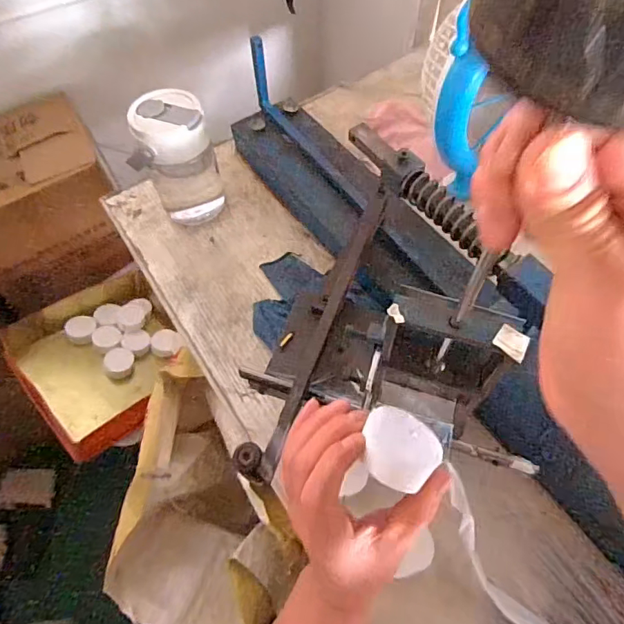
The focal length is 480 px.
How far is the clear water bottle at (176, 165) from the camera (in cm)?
57.0
